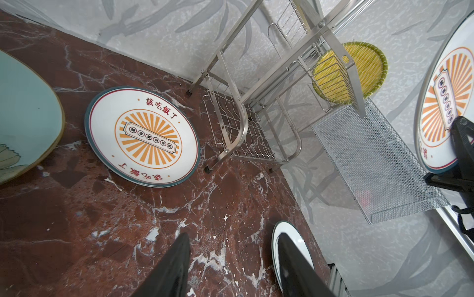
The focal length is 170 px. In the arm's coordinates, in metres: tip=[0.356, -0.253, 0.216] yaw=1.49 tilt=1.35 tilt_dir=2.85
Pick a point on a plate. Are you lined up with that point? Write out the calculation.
Plate: at (140, 133)
Where the gripper would land if lowered vertically: (116, 291)
Offset right in the image ≈ -0.060 m (as if seen from straight overhead; perspective puts the point's pixel right of the landing spot)
Offset up in the image ≈ 0.213 m
Image right, in the arm's axes = (cos(yaw), sin(yaw)) = (cos(1.49), sin(1.49)) = (0.081, 0.997)
Image up, in the arm's axes = (-sin(yaw), cos(yaw)) = (-0.997, 0.081)
Move = offset right × image right + offset up × image up = -0.060 × (0.081, 0.997) + 0.213 × (-0.997, 0.081) = (-0.217, -0.043) m
Target = tip + move = (0.356, -0.253) + (-0.217, -0.043) = (0.139, -0.296) m
Distance to move = √((-0.217)² + (-0.043)²) = 0.221 m
Lined up (within 0.02 m)? 0.221 ≥ 0.02, so no
